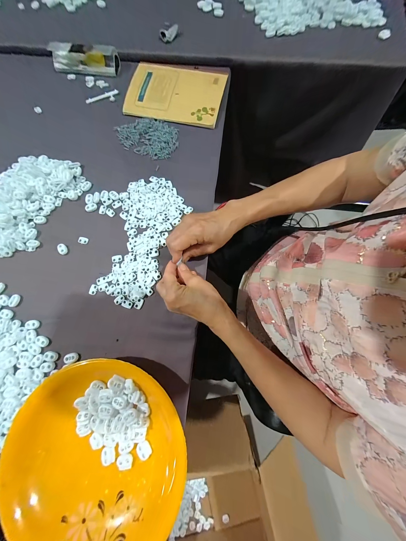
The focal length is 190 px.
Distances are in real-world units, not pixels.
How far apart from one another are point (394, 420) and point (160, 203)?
0.399 m

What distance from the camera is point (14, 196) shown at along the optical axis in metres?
0.361

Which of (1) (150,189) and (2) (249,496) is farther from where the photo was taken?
(2) (249,496)

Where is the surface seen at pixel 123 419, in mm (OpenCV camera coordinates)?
(-114, 214, 266)

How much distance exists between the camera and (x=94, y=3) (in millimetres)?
501

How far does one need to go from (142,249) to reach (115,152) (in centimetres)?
23.6

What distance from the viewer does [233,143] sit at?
649 millimetres

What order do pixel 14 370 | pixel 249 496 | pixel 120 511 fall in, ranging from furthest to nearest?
pixel 249 496
pixel 14 370
pixel 120 511

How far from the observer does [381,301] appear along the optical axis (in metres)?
0.167

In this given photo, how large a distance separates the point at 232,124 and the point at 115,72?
0.333 meters

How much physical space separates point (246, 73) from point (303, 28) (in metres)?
0.161

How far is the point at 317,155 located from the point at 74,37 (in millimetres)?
828

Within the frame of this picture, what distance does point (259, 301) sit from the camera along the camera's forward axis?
1.074 ft

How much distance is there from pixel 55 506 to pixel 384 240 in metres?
0.514

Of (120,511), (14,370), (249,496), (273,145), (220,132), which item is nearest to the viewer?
(120,511)

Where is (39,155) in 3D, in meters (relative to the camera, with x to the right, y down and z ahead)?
(-0.353, -0.249, 0.400)

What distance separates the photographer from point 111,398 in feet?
0.898

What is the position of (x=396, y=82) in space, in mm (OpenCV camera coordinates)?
(448, -435, 429)

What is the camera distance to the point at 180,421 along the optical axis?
248 mm

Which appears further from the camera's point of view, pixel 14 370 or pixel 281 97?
pixel 281 97

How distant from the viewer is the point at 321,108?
19.68 inches

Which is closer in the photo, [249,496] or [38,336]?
[38,336]

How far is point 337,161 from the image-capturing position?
30.3cm
